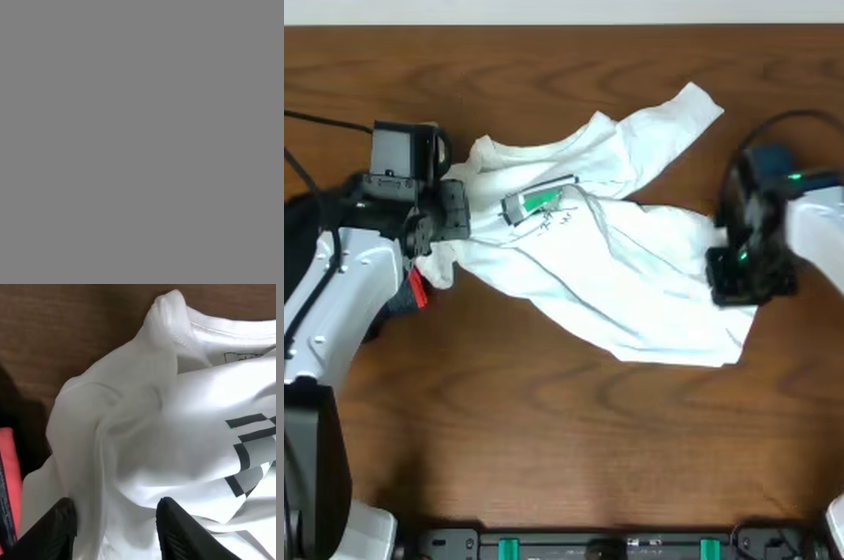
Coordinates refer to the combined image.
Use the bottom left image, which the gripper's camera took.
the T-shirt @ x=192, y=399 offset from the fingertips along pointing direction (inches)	3.2
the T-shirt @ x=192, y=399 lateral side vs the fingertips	right
